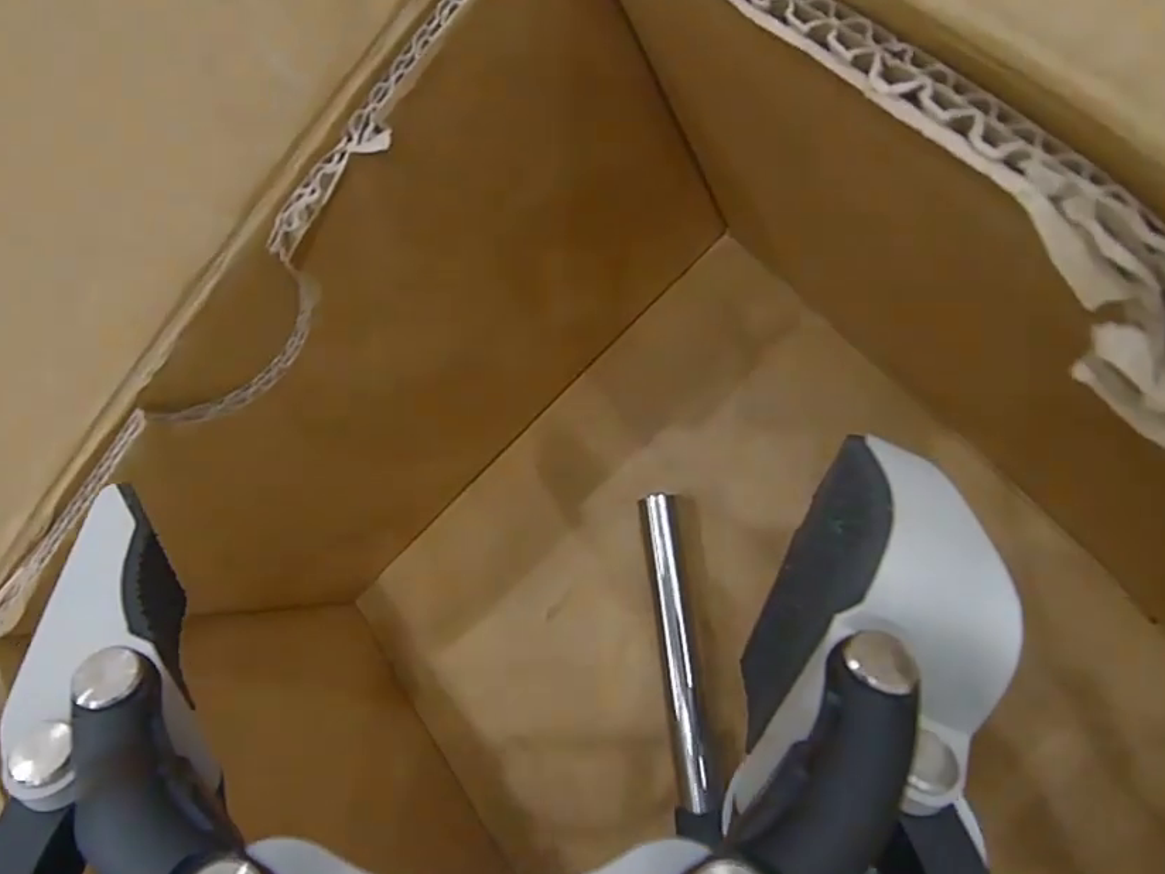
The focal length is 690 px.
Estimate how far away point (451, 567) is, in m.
0.287
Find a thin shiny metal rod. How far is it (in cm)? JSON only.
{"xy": [689, 734], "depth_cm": 22.2}
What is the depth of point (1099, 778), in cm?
17.7
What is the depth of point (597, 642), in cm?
25.3
